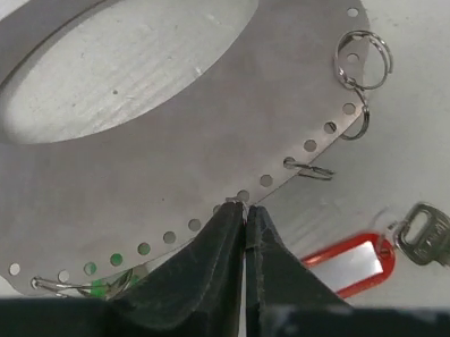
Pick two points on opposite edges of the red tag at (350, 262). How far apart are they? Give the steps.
Real size ~ 2.2 cm
Opposite edges: (341, 241), (363, 289)
Size in the image = sqrt((363 - 341)**2 + (289 - 241)**2) = 53 px
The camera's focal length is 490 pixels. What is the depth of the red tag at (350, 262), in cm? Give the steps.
Depth = focal length * real size / size in the image = 490 * 2.2 / 53 = 20.3 cm
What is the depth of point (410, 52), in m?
0.21
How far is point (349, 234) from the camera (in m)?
0.21
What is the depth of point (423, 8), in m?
0.21
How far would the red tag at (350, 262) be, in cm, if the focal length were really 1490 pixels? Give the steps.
Depth = focal length * real size / size in the image = 1490 * 2.2 / 53 = 61.8 cm
